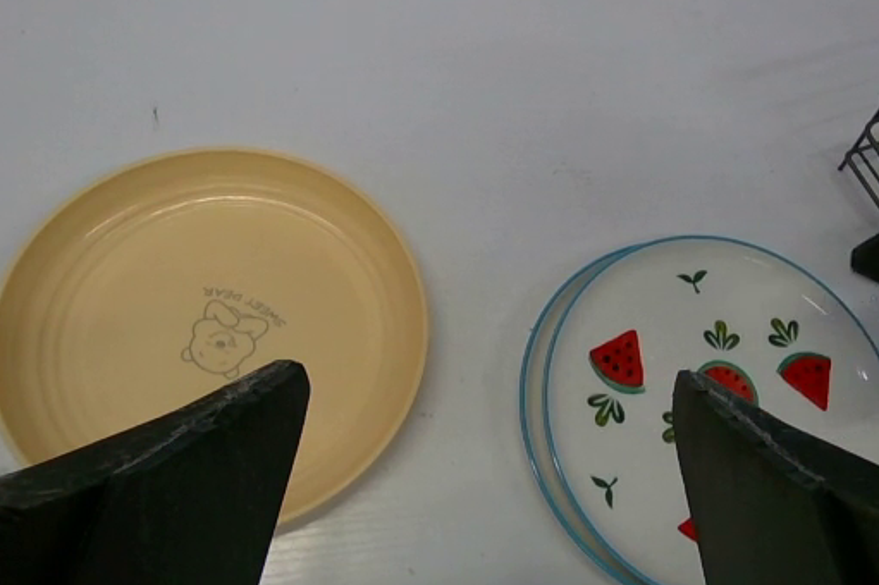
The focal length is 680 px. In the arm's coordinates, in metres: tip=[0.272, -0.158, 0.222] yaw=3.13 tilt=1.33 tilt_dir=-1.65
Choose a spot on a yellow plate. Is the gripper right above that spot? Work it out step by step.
Yellow plate: pixel (205, 265)
Spot straight below the gripper: (398, 513)
Offset right in the picture ≈ -0.108 m
Offset up in the picture ≈ 0.118 m
Picture right, in the arm's axes = (cos(yaw), sin(yaw)) = (cos(3.13), sin(3.13)) = (-1.000, 0.012)
Picture up, in the arm's axes = (-sin(yaw), cos(yaw)) = (-0.012, -1.000)
Move = offset right × picture right + offset up × picture up = -0.108 × (-1.000, 0.012) + 0.118 × (-0.012, -1.000) = (0.107, -0.119) m
New position = tip + move = (0.272, -0.158) + (0.107, -0.119) = (0.379, -0.277) m
Distance to move = √(0.107² + (-0.119)²) = 0.160 m
Lined up (within 0.02 m)? 0.160 ≥ 0.02, so no
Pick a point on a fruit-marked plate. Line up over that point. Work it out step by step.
Fruit-marked plate: pixel (721, 308)
Spot straight below the gripper: (398, 513)
Offset right in the picture ≈ 0.175 m
Offset up in the picture ≈ 0.117 m
Picture right, in the arm's axes = (cos(yaw), sin(yaw)) = (cos(3.13), sin(3.13)) = (-1.000, 0.012)
Picture up, in the arm's axes = (-sin(yaw), cos(yaw)) = (-0.012, -1.000)
Move = offset right × picture right + offset up × picture up = 0.175 × (-1.000, 0.012) + 0.117 × (-0.012, -1.000) = (-0.176, -0.115) m
New position = tip + move = (0.272, -0.158) + (-0.176, -0.115) = (0.096, -0.273) m
Distance to move = √((-0.176)² + (-0.115)²) = 0.210 m
Lined up before the move (within 0.02 m)? 0.210 ≥ 0.02, so no
